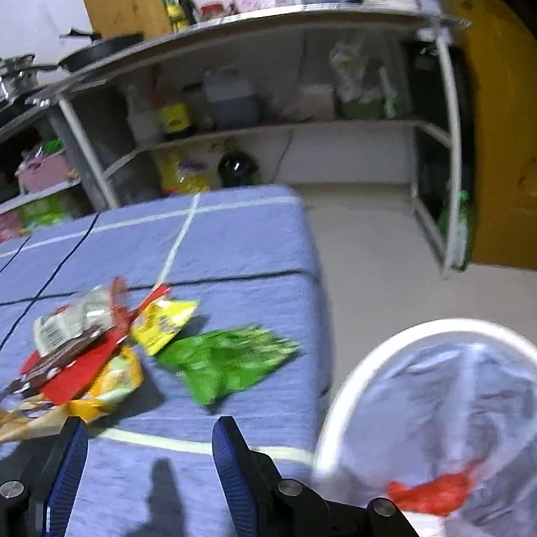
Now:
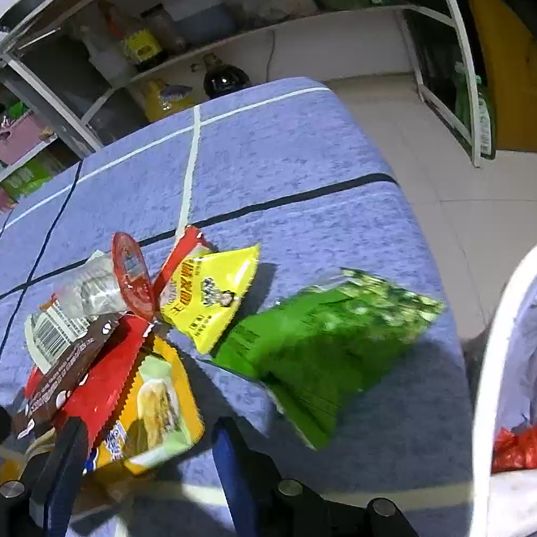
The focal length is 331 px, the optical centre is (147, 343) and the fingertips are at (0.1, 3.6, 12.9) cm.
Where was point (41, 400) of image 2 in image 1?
[36, 373]
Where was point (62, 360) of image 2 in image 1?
[59, 349]
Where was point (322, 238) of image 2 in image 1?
[244, 305]
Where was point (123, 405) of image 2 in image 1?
[93, 383]
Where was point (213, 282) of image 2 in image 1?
[166, 318]
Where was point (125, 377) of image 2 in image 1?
[99, 366]
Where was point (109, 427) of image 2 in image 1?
[81, 394]
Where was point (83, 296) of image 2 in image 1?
[83, 311]
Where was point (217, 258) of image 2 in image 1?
[172, 304]
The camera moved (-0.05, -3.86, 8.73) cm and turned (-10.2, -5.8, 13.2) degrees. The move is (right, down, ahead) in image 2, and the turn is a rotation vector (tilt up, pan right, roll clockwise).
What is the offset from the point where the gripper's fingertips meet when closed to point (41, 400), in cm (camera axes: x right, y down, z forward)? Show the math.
Match in image 1: (36, 373)
Lens distortion: small
With the camera's turn undone = (36, 373) rotated by (10.2, 5.8, -13.2) degrees = (75, 334)
Shift in y = 334 − 400 = -66 px
Pixels from centre = 334 − 343 = -9 px
Depth = (focal length × move down − pixels from centre × move ahead) ÷ shift = (331 × (-3.86) − (-9) × 8.73) ÷ (-66) = (-1277.66 − (-78.57)) ÷ (-66) = -1199.09 ÷ (-66) = 18.2 cm
Right of the camera ≈ -6.1 cm
Down from the camera ≈ 3.3 cm
Offset = (right, down, depth) − fingertips = (-6.1, 3.3, 18.2) − (0.1, 3.6, 12.9) = (-6.2, -0.3, 5.3) cm
Between the fingers? no
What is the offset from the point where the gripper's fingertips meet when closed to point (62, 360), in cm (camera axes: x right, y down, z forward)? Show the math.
Match in image 1: (59, 349)
Lens distortion: small
With the camera's turn undone = (59, 349) rotated by (10.2, 5.8, -13.2) degrees = (90, 307)
Shift in y = 307 − 360 = -53 px
Pixels from centre = 307 − 343 = -36 px
Depth = (focal length × move down − pixels from centre × move ahead) ÷ shift = (331 × (-3.86) − (-36) × 8.73) ÷ (-53) = (-1277.66 − (-314.28)) ÷ (-53) = -963.38 ÷ (-53) = 18.2 cm
Right of the camera = (x − centre x) × depth ÷ focal length = (62 − 147) × 18.2 ÷ 331 = -4.7 cm
Down from the camera = (y − centre y) × depth ÷ focal length = (360 − 343) × 18.2 ÷ 331 = 0.9 cm
Offset = (right, down, depth) − fingertips = (-4.7, 0.9, 18.2) − (0.1, 3.6, 12.9) = (-4.8, -2.7, 5.3) cm
Between the fingers? no
